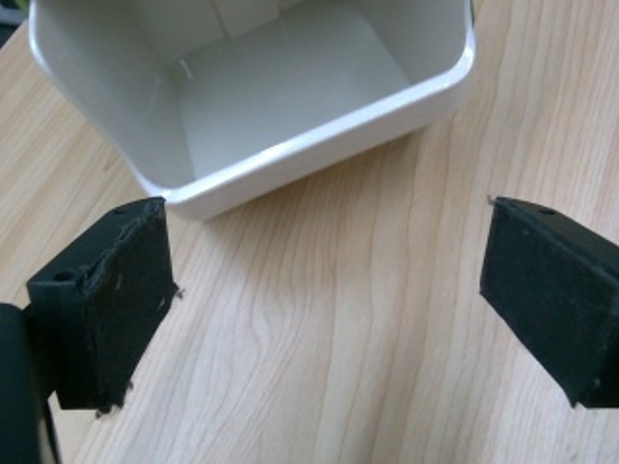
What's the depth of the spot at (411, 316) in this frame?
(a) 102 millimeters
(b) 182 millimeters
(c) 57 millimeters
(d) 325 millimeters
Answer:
(b)
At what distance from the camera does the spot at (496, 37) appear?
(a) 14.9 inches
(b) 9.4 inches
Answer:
(b)
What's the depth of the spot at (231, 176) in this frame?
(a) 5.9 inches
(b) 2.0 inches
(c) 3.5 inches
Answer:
(a)
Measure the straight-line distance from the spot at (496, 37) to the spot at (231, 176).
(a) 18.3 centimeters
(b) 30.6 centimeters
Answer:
(a)
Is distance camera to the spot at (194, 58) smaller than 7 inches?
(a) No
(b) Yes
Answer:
(a)
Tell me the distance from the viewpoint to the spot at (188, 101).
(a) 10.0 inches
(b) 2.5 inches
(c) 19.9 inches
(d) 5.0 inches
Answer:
(a)
